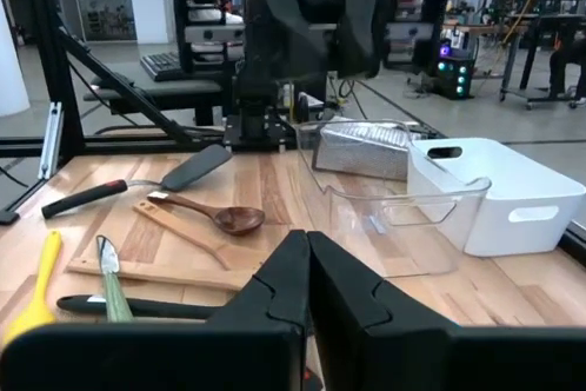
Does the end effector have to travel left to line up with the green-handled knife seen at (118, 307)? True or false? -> true
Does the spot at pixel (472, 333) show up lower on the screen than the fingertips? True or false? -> True.
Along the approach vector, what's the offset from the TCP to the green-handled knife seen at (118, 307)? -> 17.8 centimeters from the fingertips.
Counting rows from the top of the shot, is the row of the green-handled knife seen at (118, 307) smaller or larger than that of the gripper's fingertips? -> The row number is larger for the green-handled knife seen at (118, 307).
